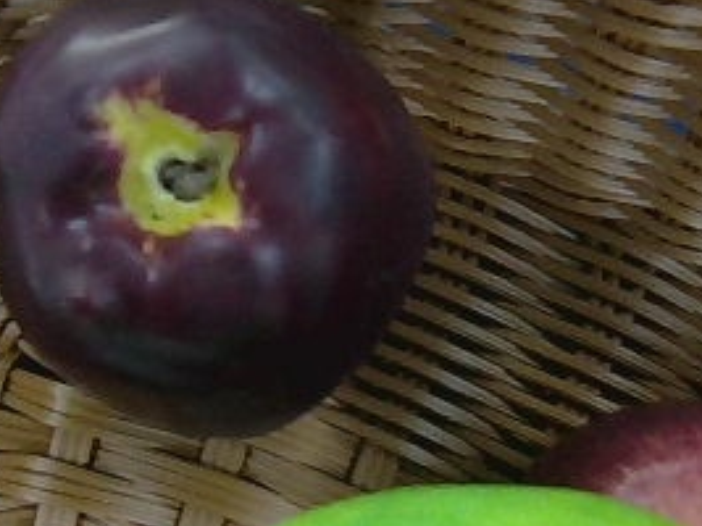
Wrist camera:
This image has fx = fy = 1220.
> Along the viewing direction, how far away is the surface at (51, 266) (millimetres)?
About 180 millimetres
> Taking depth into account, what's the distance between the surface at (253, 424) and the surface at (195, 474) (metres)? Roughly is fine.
About 0.06 metres
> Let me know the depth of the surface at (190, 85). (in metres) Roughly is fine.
About 0.18 metres
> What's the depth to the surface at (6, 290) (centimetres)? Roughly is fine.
About 19 centimetres
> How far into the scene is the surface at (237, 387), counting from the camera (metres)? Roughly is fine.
About 0.19 metres
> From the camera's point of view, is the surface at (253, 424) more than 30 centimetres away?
No
